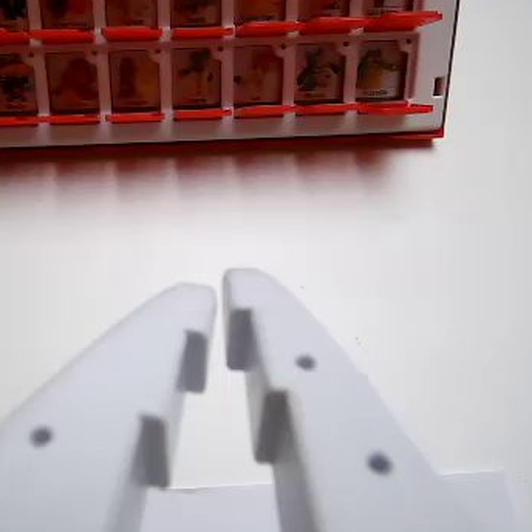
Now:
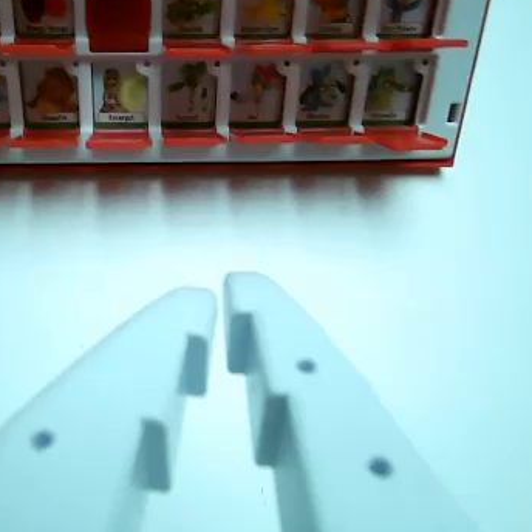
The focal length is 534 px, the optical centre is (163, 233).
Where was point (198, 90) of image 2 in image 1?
[205, 74]
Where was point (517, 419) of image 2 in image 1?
[518, 358]
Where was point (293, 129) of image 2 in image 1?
[292, 106]
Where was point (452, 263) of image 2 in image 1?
[448, 222]
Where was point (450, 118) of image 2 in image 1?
[436, 91]
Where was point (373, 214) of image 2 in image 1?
[371, 185]
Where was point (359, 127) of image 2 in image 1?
[353, 103]
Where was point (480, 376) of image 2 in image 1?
[480, 320]
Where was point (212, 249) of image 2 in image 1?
[223, 216]
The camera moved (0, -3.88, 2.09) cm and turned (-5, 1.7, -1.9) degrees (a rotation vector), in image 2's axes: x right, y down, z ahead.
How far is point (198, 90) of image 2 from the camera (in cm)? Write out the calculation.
In image 1: (205, 74)
Lens distortion: small
With the camera's turn undone = (205, 74) rotated by (5, -1.7, 1.9) degrees = (196, 23)
Shift in y = 23 - 90 = -67 px
Pixels from centre = 23 - 233 = -210 px
Depth = (focal length * move down - pixels from centre * move ahead) / shift = (534 * (-3.88) - (-210) * 2.09) / (-67) = (-2071.92 - (-438.9)) / (-67) = -1633.02 / (-67) = 24.4 cm
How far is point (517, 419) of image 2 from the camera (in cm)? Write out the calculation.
In image 1: (518, 358)
Lens distortion: small
With the camera's turn undone = (518, 358) rotated by (5, -1.7, 1.9) degrees = (486, 319)
Shift in y = 319 - 419 = -100 px
Pixels from centre = 319 - 233 = 86 px
Depth = (focal length * move down - pixels from centre * move ahead) / shift = (534 * (-3.88) - 86 * 2.09) / (-100) = (-2071.92 - 179.74) / (-100) = -2251.66 / (-100) = 22.5 cm
